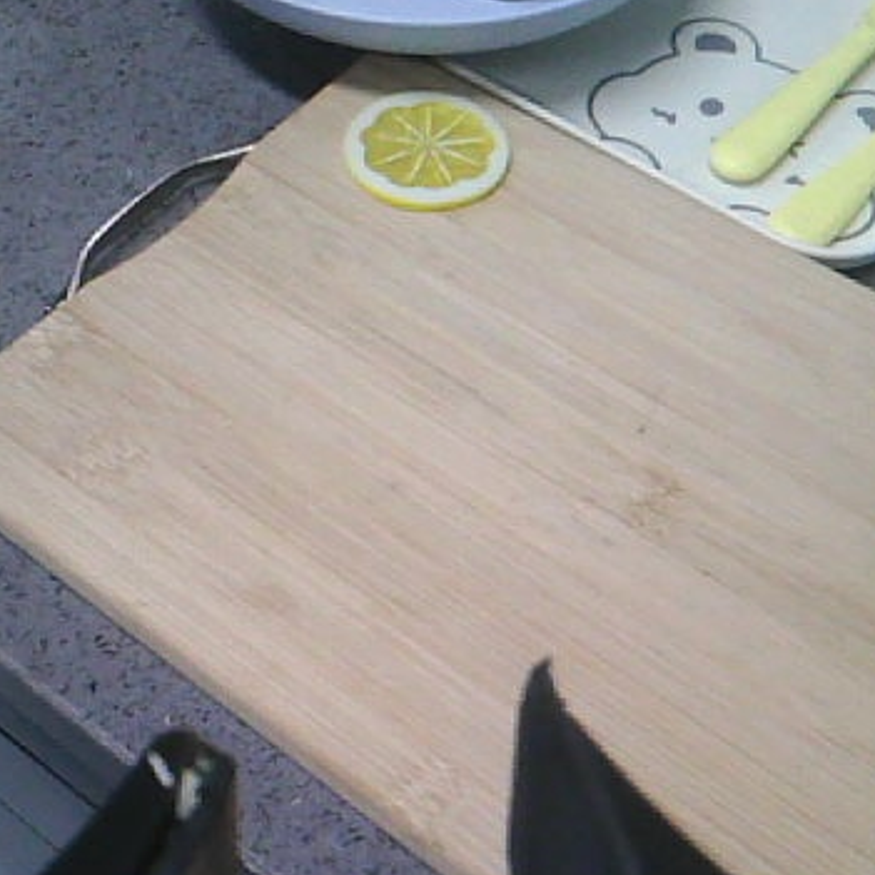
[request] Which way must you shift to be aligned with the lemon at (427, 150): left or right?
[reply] The lemon at (427, 150)? right.
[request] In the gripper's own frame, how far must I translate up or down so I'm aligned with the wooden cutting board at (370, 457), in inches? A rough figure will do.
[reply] You'd move 2 in down.
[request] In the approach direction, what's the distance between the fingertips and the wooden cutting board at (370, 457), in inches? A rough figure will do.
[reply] 10 in or so.
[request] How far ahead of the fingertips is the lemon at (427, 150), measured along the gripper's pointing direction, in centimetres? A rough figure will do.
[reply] Close to 35 cm.
